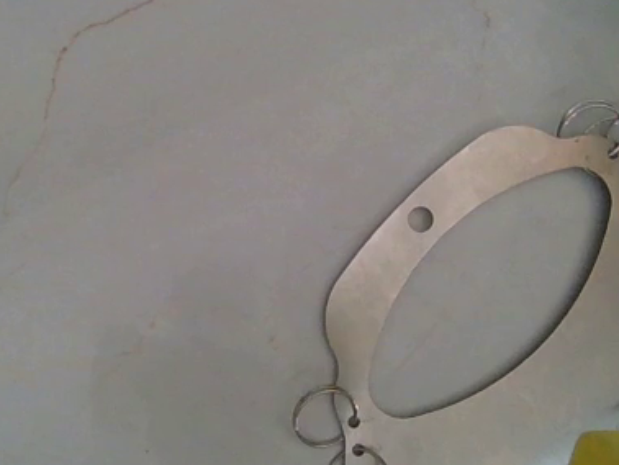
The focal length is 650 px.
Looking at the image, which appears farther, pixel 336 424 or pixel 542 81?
pixel 542 81

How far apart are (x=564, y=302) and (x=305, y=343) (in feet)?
0.31

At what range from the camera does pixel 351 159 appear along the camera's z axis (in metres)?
0.24

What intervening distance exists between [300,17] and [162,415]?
151 millimetres

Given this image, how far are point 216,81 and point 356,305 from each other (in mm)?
95

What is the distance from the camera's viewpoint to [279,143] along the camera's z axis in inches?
9.17

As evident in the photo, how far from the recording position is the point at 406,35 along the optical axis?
9.59 inches

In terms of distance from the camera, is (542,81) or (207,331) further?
(542,81)

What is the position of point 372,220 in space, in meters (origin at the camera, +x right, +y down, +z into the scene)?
(0.022, -0.004, 0.236)

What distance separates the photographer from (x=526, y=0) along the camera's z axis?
25.2 centimetres

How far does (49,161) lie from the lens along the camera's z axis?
22.0 centimetres

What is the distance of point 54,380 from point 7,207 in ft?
0.21

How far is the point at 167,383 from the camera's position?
0.722 ft

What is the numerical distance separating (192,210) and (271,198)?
28 mm

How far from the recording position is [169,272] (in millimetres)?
223

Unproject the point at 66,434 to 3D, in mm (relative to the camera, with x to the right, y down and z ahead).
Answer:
(-84, 70, 213)

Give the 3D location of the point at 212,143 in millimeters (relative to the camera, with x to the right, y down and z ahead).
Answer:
(-35, -32, 229)

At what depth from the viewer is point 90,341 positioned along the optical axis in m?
0.22

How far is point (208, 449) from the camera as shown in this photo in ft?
0.72

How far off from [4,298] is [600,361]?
21.3 cm

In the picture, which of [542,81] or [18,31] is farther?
[542,81]
